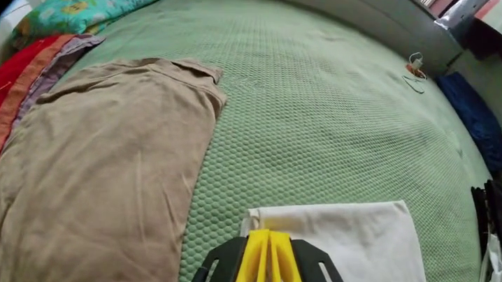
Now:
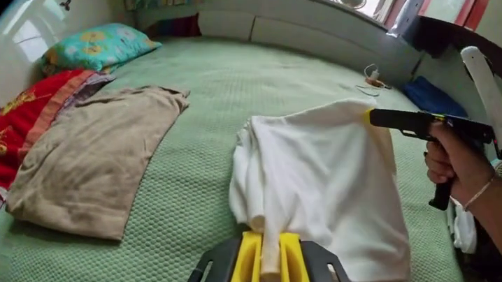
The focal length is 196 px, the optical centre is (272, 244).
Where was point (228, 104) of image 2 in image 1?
[288, 107]
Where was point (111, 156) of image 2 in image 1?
[112, 241]
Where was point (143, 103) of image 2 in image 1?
[150, 100]
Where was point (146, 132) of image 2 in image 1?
[165, 175]
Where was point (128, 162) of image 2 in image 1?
[150, 254]
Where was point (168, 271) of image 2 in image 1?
out of view
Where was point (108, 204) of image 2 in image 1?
out of view
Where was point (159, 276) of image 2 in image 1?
out of view
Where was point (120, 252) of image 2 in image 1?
out of view
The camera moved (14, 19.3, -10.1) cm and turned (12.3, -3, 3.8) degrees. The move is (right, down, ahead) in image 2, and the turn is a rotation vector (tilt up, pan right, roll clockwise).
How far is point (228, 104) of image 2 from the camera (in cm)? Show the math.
Same point in image 1: (288, 107)
Lens distortion: too large to triangulate
Depth by eye ≈ 42.0 cm
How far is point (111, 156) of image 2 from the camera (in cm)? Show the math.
Same point in image 1: (112, 241)
Lens distortion: too large to triangulate
Depth by eye ≈ 25.2 cm
